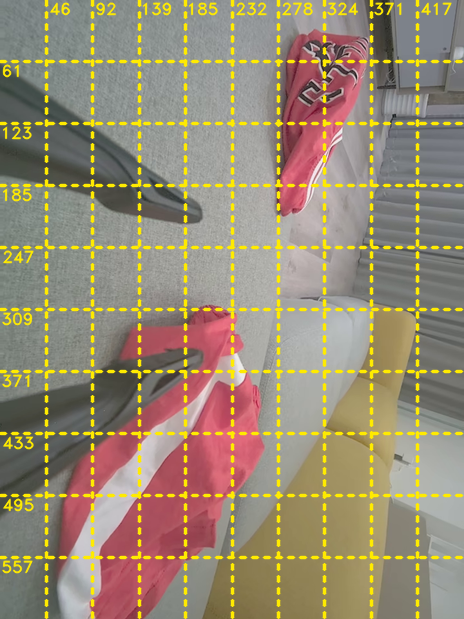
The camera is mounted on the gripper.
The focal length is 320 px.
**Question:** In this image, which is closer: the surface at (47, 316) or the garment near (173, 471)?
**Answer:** the surface at (47, 316)

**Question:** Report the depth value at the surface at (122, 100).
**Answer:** around 17.0 cm

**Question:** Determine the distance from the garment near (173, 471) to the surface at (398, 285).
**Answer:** around 378.5 cm

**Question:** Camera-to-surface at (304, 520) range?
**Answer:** around 100.2 cm

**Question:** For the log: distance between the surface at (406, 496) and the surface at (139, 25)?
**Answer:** around 228.7 cm

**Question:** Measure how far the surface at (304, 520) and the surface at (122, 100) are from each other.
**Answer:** around 116.4 cm

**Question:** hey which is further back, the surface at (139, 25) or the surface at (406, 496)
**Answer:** the surface at (406, 496)

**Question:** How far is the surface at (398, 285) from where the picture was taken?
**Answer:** around 350.8 cm

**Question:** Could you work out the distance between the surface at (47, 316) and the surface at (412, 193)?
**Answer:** around 406.3 cm

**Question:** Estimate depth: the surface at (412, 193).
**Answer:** around 341.2 cm

